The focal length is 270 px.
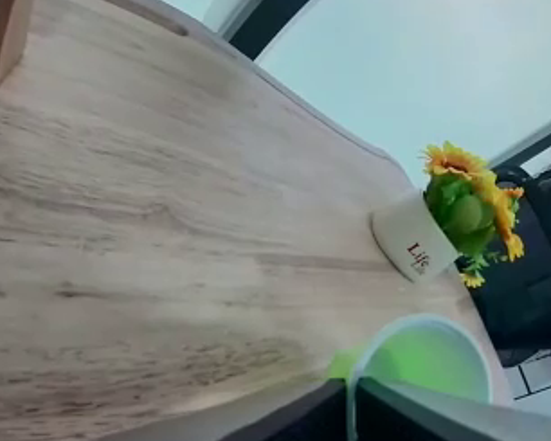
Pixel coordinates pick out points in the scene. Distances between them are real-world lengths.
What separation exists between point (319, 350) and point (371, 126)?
0.970 m

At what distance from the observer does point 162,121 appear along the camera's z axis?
200 mm

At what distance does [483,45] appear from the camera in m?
0.673

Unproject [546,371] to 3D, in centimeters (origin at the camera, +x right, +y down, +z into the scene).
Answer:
(273.9, 159.8, 167.3)

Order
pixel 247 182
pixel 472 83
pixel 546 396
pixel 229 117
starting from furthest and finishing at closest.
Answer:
pixel 546 396 → pixel 472 83 → pixel 229 117 → pixel 247 182

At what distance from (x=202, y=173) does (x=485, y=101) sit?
1.272 m

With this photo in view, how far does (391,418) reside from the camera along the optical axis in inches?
2.76

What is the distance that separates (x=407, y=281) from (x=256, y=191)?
240mm

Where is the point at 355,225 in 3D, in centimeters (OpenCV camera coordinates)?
(9.5, 0.6, 31.4)

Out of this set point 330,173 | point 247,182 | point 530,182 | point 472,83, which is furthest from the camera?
point 472,83

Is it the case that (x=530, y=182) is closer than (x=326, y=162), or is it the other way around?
(x=326, y=162)

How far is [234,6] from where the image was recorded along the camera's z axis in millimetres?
529

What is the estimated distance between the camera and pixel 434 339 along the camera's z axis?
10.7cm

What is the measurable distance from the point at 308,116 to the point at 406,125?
0.789 m

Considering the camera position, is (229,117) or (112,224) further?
(229,117)

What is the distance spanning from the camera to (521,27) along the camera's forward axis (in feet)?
1.950

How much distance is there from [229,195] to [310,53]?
66.6cm

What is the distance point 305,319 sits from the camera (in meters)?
0.184

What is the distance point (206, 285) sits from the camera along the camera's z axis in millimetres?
154

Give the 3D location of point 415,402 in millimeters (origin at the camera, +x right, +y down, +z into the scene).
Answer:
(44, 61, 71)

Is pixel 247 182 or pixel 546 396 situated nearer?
pixel 247 182

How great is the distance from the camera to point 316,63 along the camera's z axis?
71.8 cm

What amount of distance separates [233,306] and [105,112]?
0.150 m
